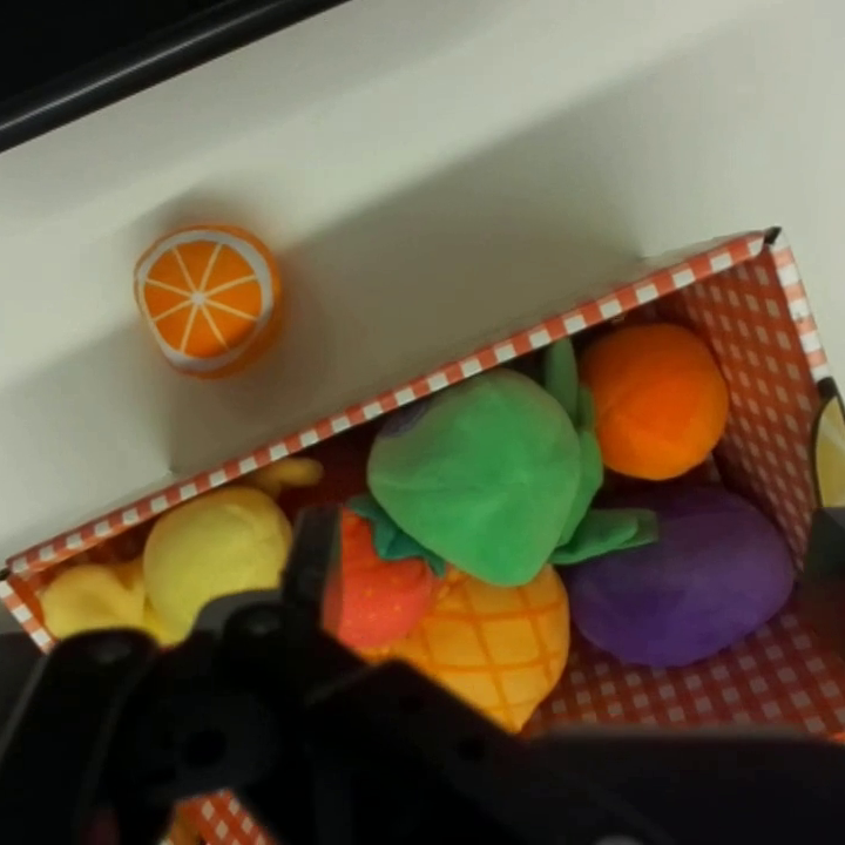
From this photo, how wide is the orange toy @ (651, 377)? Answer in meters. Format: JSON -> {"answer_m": 0.045}
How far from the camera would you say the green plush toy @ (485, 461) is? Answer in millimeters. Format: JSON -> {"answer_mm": 251}
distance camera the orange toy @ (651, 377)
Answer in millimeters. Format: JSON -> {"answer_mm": 296}
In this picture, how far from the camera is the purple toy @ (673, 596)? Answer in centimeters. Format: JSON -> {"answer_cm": 30.6}
